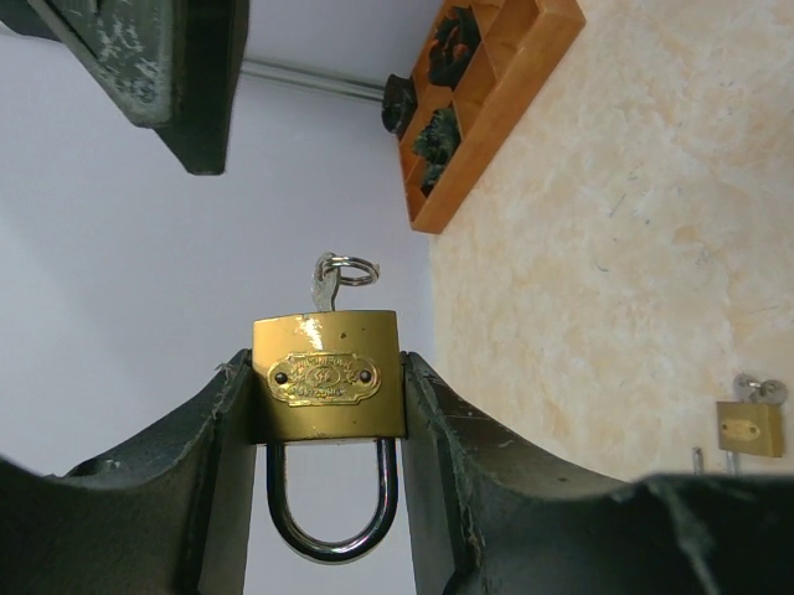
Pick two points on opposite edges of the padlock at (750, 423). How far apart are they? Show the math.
Real span ≈ 3.0 cm
Edges: (750, 403), (750, 454)
Span in the image = 454 - 403 = 51 px
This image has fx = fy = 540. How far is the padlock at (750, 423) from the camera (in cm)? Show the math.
Distance = focal length * real span / span in the image = 540 * 3.0 / 51 = 31.8 cm
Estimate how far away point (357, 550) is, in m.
0.115
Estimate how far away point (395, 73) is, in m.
0.920
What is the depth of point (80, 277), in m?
0.721
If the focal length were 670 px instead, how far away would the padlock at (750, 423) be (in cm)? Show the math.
Distance = focal length * real span / span in the image = 670 * 3.0 / 51 = 39.4 cm
